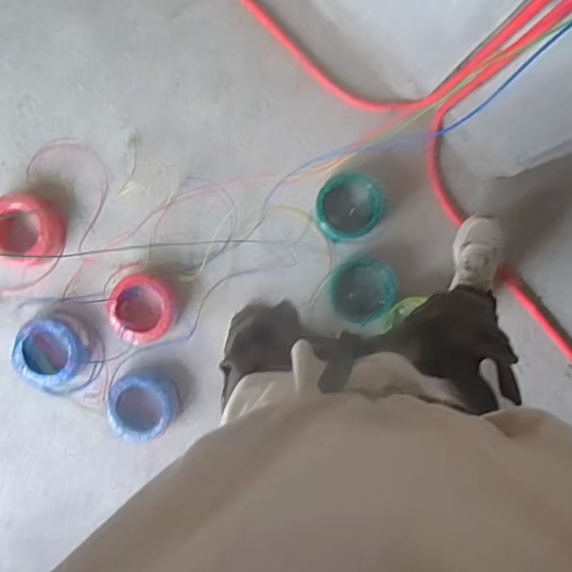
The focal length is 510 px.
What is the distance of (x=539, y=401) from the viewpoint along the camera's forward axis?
1498 millimetres

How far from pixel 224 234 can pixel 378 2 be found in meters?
0.656

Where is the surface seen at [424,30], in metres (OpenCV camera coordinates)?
(0.278, -0.526, 1.102)

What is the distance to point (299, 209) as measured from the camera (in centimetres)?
138.1

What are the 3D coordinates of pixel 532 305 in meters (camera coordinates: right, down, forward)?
(0.656, 0.055, 1.454)

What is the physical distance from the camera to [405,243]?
4.642ft

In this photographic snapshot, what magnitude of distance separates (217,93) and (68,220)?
0.565 metres

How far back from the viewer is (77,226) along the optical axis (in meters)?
1.453

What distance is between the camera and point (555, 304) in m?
1.466

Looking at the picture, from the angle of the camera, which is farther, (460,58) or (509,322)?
(509,322)

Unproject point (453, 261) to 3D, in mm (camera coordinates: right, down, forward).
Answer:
(432, -64, 1398)

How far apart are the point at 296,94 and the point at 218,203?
1.205ft

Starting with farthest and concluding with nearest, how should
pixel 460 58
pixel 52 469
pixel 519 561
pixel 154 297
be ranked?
pixel 52 469 → pixel 154 297 → pixel 460 58 → pixel 519 561

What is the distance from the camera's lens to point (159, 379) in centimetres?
141.8

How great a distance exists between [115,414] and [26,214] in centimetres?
63.1

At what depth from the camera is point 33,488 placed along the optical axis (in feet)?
5.077

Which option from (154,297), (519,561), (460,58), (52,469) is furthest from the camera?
(52,469)

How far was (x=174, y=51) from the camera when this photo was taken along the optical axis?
1.440 meters

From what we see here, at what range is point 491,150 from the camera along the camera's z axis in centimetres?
123.5

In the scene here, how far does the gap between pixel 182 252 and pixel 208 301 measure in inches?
6.28

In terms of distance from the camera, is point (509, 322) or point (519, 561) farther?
point (509, 322)

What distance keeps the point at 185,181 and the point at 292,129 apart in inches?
13.19

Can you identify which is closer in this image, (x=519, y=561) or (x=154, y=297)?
(x=519, y=561)
